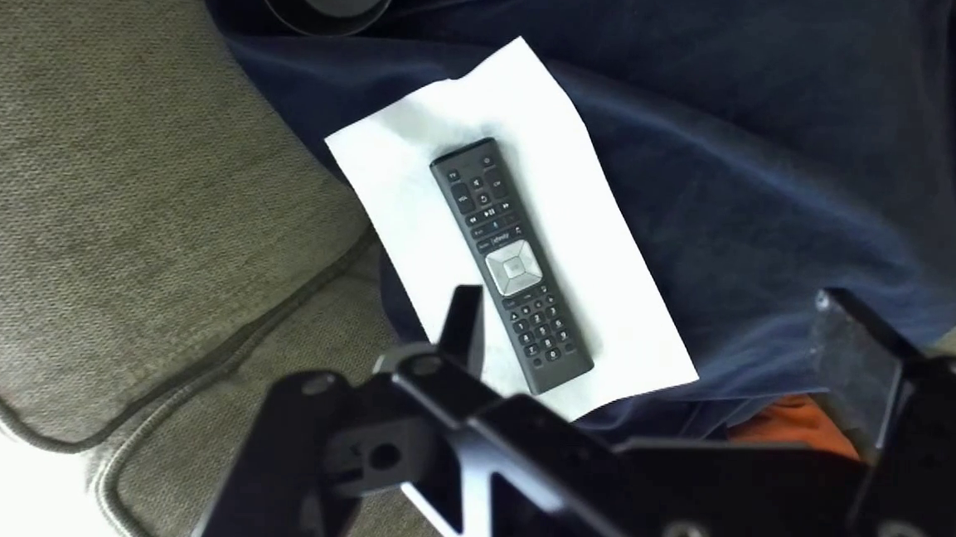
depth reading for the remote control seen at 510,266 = 442 mm.
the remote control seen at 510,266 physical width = 47 mm.
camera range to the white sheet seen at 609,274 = 448 mm.
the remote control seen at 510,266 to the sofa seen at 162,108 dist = 247 mm.
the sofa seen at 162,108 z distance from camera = 383 mm.
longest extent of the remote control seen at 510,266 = 190 mm.
